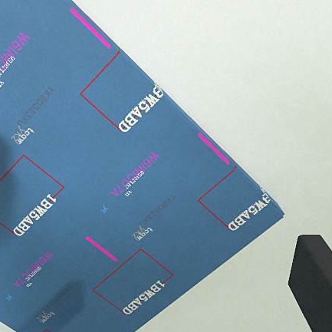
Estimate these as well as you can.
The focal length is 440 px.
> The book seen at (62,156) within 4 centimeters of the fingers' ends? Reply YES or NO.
NO
